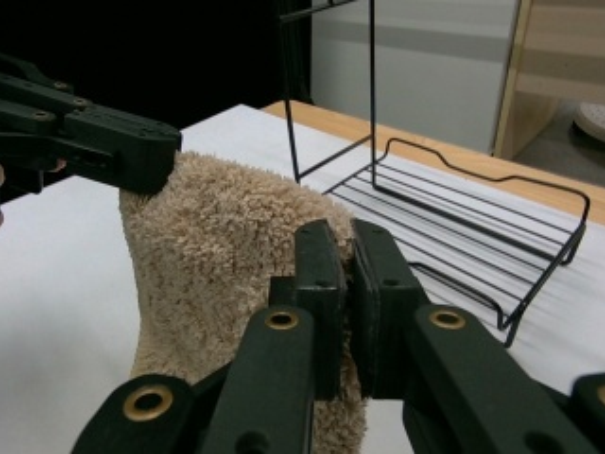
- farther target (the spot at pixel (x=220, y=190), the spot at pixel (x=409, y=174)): spot at pixel (x=409, y=174)
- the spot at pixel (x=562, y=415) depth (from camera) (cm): 4.9
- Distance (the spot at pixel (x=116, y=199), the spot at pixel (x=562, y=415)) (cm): 51.0
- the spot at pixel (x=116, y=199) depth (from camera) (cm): 48.8
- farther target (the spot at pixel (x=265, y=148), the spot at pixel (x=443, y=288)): spot at pixel (x=265, y=148)
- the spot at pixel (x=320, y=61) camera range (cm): 183.8
